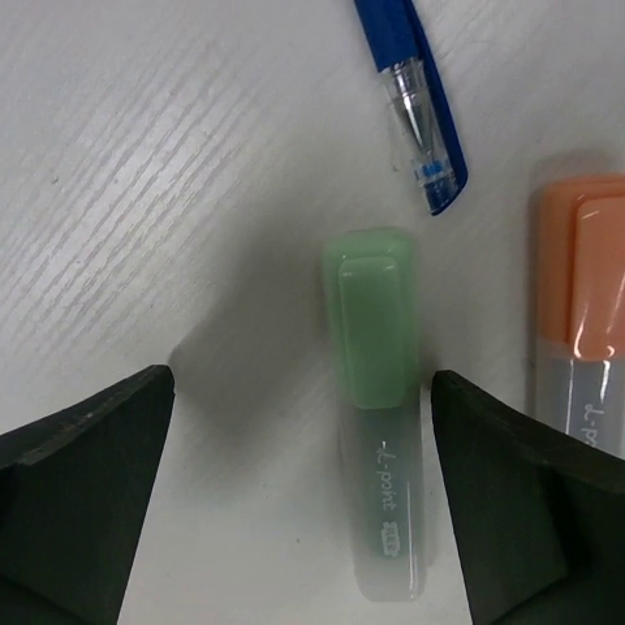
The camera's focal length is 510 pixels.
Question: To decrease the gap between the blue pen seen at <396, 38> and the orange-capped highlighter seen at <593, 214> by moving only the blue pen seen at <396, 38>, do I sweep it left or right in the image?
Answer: right

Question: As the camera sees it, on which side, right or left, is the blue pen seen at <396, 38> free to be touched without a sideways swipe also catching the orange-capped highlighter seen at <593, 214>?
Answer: left

